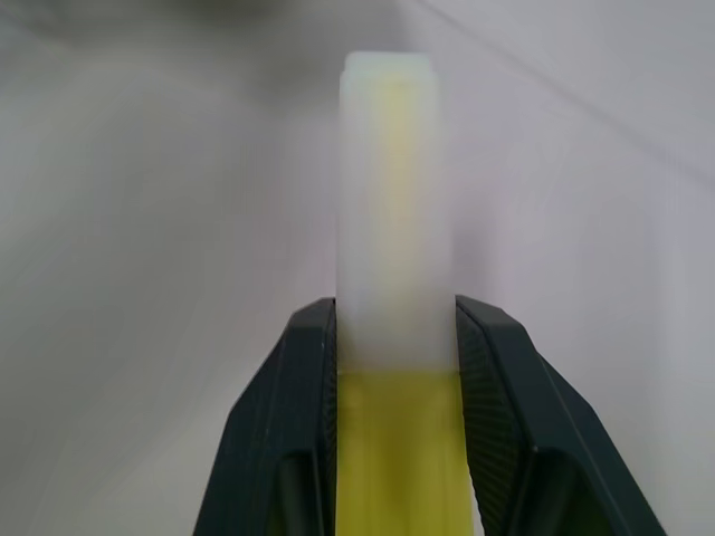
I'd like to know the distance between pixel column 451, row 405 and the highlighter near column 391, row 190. approx. 4 cm
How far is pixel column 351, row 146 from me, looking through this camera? approx. 10 cm
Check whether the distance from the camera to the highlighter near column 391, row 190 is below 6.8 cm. no
